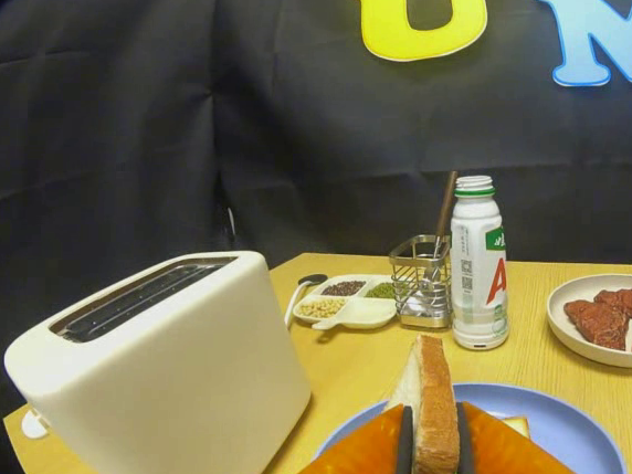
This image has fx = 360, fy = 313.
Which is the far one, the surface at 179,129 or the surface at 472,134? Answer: Probably the surface at 179,129.
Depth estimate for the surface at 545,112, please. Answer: Roughly 20.1 inches from the viewpoint.
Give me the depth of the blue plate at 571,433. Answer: 6.9 inches.
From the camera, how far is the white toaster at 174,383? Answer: It's roughly 7.0 inches from the lens.
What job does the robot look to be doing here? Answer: It seems to be moving a slice of bread between the plate and the toaster.
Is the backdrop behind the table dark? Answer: Yes, it's black.
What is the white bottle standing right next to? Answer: It is next to the metal wire basket.
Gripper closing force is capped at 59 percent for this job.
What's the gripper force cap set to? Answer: The gripper closing force is capped at 59 percent.
